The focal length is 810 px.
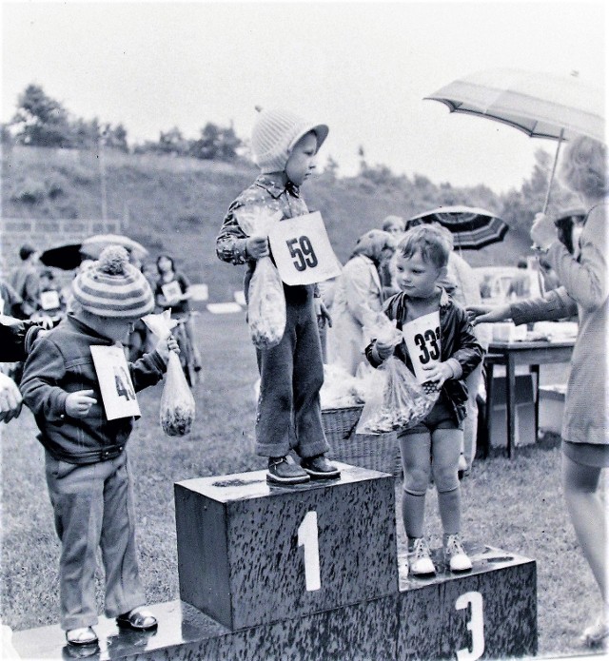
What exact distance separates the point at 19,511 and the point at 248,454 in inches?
71.0

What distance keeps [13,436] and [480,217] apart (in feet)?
14.8

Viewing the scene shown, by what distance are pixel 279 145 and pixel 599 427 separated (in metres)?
1.42

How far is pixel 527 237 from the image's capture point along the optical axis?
2695 centimetres

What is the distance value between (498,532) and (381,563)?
177cm

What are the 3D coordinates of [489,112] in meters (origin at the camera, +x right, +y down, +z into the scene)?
(0.70, -0.82, 3.07)

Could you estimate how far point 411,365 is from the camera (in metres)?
3.02

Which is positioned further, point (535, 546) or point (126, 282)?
point (535, 546)

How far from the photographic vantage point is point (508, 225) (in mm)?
7445

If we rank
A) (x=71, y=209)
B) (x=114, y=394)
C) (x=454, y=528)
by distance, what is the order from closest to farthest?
(x=114, y=394), (x=454, y=528), (x=71, y=209)

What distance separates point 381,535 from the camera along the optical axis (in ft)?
9.09

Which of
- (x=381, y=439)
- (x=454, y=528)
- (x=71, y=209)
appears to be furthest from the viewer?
(x=71, y=209)

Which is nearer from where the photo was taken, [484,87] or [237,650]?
[237,650]

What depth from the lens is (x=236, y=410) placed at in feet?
26.7

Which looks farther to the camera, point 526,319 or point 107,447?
point 526,319

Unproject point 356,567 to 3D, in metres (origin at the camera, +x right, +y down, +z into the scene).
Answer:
(0.17, 0.79, 2.71)

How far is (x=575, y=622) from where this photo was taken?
3.19m

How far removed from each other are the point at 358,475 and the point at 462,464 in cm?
191

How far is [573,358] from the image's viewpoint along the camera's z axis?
283 centimetres

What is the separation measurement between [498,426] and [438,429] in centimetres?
356

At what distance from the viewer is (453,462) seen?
298cm

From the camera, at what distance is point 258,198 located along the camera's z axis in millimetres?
2719

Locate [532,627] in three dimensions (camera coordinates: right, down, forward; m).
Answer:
(0.84, 1.09, 2.99)
